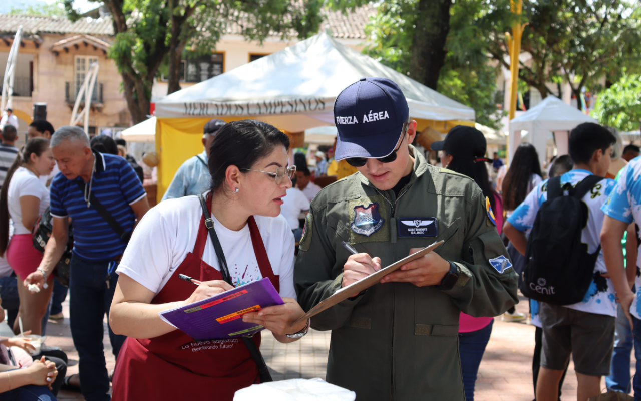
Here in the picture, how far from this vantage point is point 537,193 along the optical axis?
3551mm

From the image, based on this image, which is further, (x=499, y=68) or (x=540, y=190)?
(x=499, y=68)

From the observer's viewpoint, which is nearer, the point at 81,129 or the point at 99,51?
the point at 81,129

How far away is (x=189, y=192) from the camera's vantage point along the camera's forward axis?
15.0 feet

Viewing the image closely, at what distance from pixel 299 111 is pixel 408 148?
14.3ft

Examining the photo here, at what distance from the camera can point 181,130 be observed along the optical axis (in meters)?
7.07

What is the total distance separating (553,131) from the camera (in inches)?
396

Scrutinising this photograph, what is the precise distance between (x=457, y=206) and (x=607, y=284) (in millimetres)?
1790

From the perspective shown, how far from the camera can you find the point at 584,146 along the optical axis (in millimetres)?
3398

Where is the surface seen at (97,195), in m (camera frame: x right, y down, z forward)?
(-1.54, -0.04, 3.74)

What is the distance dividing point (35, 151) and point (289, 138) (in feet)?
11.4

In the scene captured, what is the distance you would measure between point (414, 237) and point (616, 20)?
15977 millimetres

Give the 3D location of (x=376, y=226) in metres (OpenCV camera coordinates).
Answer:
(0.20, 0.09, 1.90)

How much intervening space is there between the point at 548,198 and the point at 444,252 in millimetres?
1788

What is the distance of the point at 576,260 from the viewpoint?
3111mm

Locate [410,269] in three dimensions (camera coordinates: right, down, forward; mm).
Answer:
(278, 213, 1664)

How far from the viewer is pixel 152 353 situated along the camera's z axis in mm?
1881

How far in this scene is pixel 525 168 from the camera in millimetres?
5566

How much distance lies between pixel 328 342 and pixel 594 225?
10.8 ft

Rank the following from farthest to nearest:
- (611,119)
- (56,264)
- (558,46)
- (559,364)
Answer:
(611,119) > (558,46) > (56,264) > (559,364)

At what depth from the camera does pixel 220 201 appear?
6.55ft

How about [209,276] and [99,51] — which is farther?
[99,51]

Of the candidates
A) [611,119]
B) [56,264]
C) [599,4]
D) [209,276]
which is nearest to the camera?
[209,276]
